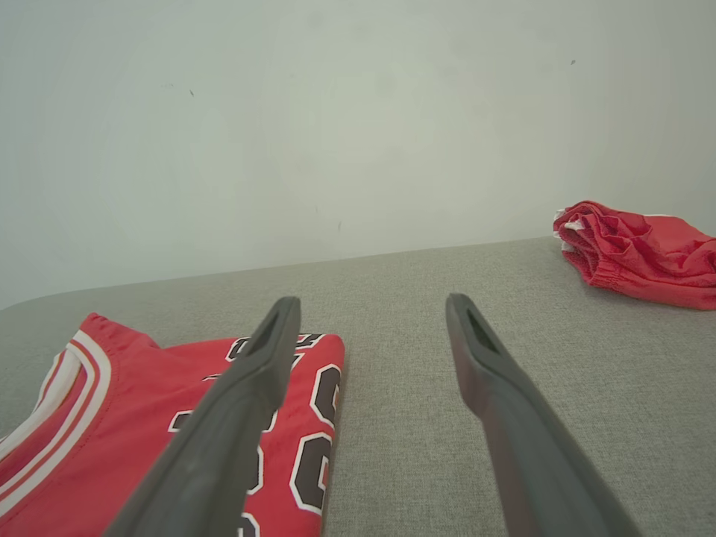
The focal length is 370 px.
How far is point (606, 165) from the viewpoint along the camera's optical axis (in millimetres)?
549

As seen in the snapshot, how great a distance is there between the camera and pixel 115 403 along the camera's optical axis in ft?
0.80

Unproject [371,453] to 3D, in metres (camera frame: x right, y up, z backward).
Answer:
(0.008, -0.111, -0.219)

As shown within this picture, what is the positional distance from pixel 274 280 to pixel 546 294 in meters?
0.31

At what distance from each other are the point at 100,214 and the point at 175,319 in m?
0.44

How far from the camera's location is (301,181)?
2.057 feet

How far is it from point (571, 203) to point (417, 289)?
384 mm

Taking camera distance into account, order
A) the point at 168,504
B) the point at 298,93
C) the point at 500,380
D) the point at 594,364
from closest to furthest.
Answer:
the point at 168,504
the point at 500,380
the point at 594,364
the point at 298,93

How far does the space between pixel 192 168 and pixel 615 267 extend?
0.63 meters

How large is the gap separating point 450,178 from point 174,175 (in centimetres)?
47.1

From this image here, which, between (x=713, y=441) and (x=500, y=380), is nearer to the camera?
(x=500, y=380)

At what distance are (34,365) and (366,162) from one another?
0.48 metres

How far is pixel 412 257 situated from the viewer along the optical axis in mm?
459

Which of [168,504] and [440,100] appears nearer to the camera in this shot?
[168,504]

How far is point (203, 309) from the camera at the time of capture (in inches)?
16.19

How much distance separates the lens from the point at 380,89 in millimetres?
549

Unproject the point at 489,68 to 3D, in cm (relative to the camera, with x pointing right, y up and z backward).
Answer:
(19.2, 29.2, -51.6)

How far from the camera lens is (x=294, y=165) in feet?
2.02

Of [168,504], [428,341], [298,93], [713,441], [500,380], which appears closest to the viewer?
[168,504]

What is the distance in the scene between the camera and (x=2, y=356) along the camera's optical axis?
0.41m

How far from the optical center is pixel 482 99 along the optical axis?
1.757ft

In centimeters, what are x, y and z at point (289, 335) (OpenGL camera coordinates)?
(-1.8, -1.8, -9.7)

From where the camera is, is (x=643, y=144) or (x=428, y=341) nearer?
(x=428, y=341)
